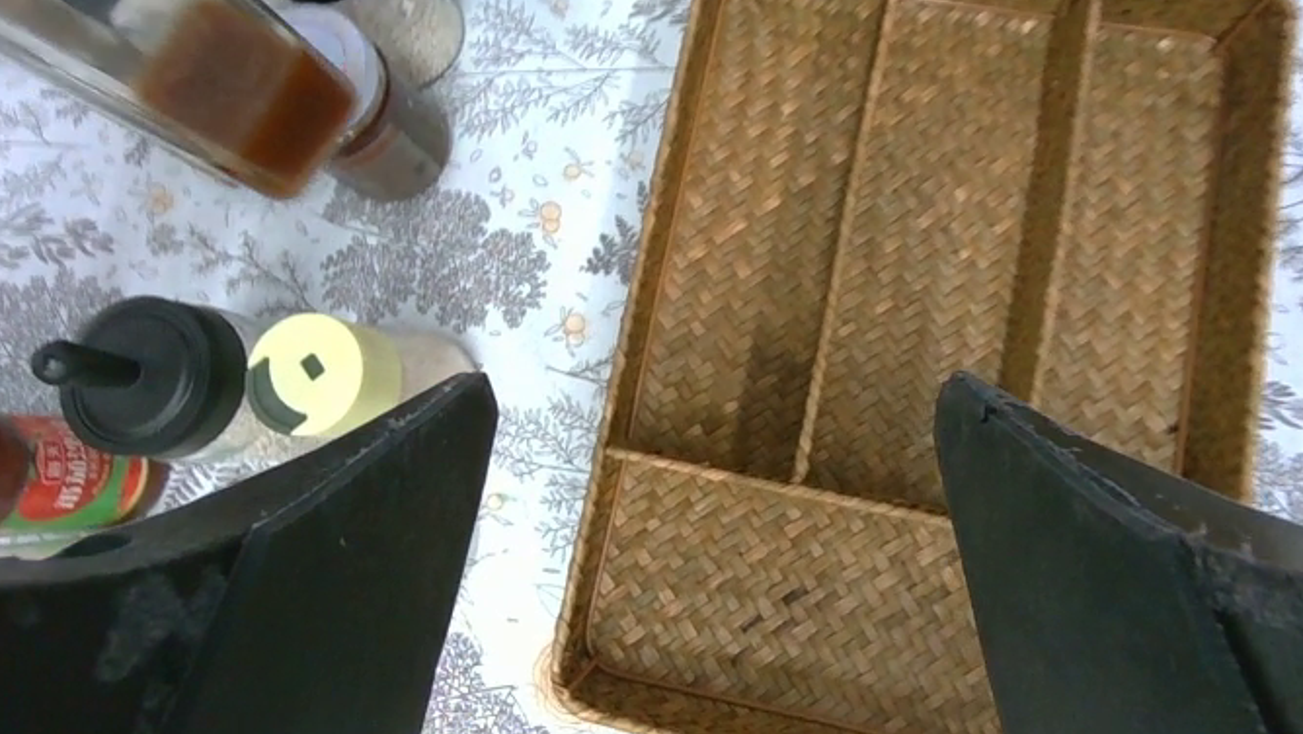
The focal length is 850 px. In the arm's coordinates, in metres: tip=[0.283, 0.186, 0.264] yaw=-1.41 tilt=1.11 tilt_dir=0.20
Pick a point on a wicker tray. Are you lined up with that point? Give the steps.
Wicker tray: pixel (966, 172)
Where the gripper would land if lowered vertically: (765, 450)
Offset right in the image ≈ 0.100 m
Offset up in the image ≈ 0.132 m
Image right, in the arm's axes = (cos(yaw), sin(yaw)) = (cos(-1.41), sin(-1.41)) = (0.160, -0.987)
Image up, in the arm's axes = (-sin(yaw), cos(yaw)) = (0.987, 0.160)
Move = offset right × image right + offset up × image up = 0.100 × (0.160, -0.987) + 0.132 × (0.987, 0.160) = (0.146, -0.078) m
Target = tip + move = (0.283, 0.186) + (0.146, -0.078) = (0.429, 0.108) m
Length of the move = √(0.146² + (-0.078)²) = 0.166 m
Lined up (within 0.02 m)? 0.166 ≥ 0.02, so no
